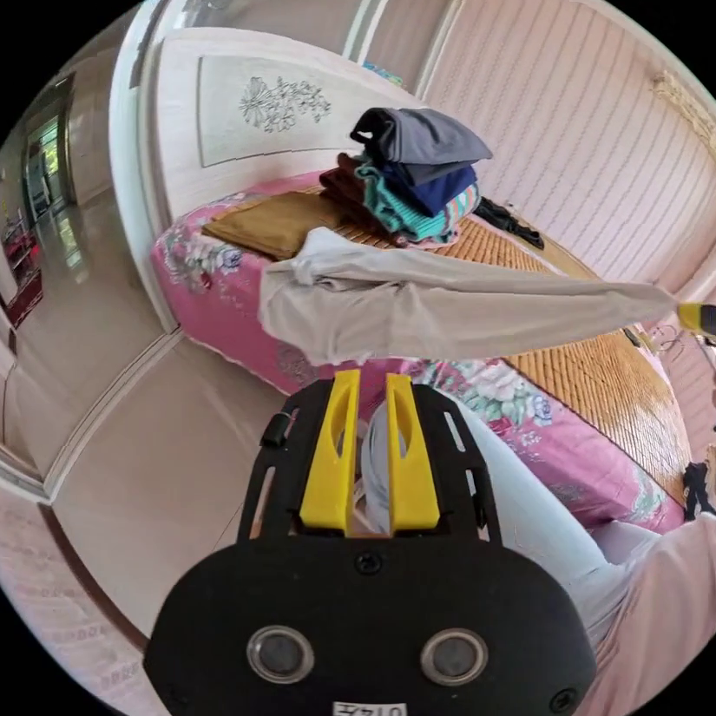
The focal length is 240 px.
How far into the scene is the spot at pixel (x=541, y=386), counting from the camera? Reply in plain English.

That's 36.1 cm.

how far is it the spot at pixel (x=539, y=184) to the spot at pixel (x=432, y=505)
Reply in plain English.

About 226.4 cm.

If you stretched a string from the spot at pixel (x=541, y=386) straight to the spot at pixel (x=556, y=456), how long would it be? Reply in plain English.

It's about 13.0 cm.

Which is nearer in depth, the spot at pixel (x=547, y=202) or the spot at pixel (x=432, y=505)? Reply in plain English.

Looks like the spot at pixel (x=432, y=505).

